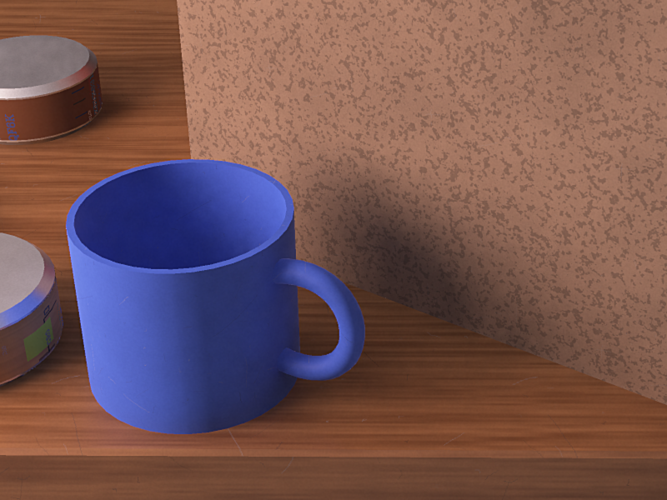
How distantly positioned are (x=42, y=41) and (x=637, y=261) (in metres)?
0.42

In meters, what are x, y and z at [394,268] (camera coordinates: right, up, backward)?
(0.028, -0.008, -0.584)

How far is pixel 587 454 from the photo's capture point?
50.2cm

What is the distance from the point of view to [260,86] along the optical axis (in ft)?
1.91

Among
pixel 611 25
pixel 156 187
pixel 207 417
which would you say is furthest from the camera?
pixel 156 187

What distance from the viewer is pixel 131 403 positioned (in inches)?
20.26

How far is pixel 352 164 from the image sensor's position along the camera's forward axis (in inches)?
22.47

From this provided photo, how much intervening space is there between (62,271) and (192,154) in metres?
0.08

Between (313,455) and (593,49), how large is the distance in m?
0.19

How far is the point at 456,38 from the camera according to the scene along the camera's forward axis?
507mm

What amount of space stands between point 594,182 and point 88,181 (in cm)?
30.7

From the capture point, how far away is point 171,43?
857mm

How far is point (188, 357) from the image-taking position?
0.50 m

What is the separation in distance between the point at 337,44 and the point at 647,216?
5.87 inches

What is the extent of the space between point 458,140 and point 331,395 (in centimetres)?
11.8

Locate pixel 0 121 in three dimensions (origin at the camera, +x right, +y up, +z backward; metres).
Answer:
(-0.187, 0.072, -0.724)

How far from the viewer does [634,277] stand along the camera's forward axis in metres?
0.51

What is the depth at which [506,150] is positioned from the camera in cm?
51.7

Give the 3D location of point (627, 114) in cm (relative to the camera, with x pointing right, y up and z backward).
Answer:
(10.8, 5.0, -47.6)

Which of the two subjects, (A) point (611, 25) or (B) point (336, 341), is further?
(B) point (336, 341)

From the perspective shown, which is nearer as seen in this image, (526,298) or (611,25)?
(611,25)

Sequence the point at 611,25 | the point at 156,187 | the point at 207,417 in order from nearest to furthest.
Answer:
1. the point at 611,25
2. the point at 207,417
3. the point at 156,187
